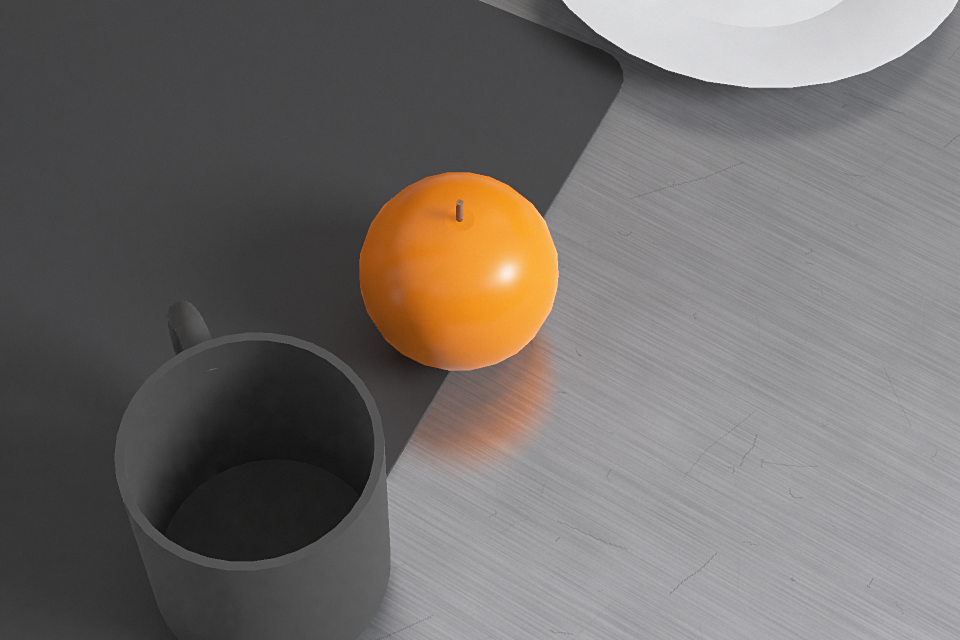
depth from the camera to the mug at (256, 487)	655mm.
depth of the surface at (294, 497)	654mm.
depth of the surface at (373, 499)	567mm.
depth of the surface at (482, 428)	677mm.
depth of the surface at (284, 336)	592mm.
